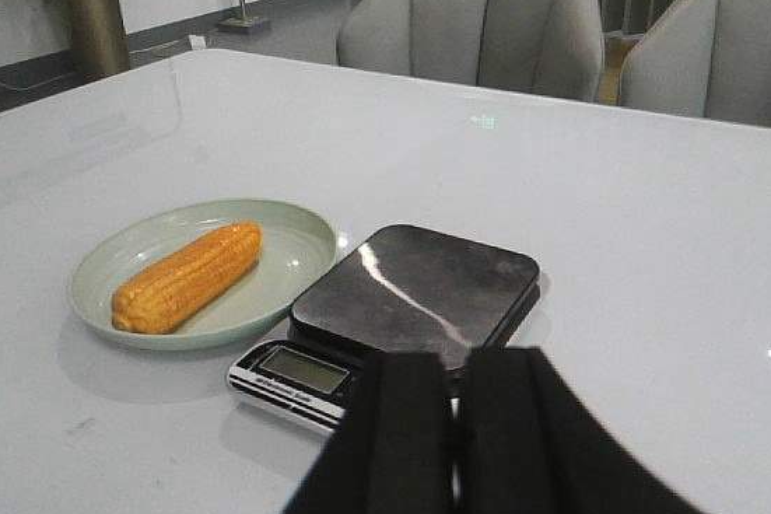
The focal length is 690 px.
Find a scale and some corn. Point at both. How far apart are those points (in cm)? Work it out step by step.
Scale: at (419, 289), depth ≈ 47.4 cm
Corn: at (179, 285), depth ≈ 48.5 cm
Difference in the image plane ≈ 16.8 cm
Depth difference = 48.5 − 47.4 = 1.1 cm
Total distance = √(difference in the image plane² + depth difference²) = √(16.8² + 1.1²) = 16.8 cm
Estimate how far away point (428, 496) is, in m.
0.078
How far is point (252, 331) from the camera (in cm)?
46.5
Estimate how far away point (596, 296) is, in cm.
53.0
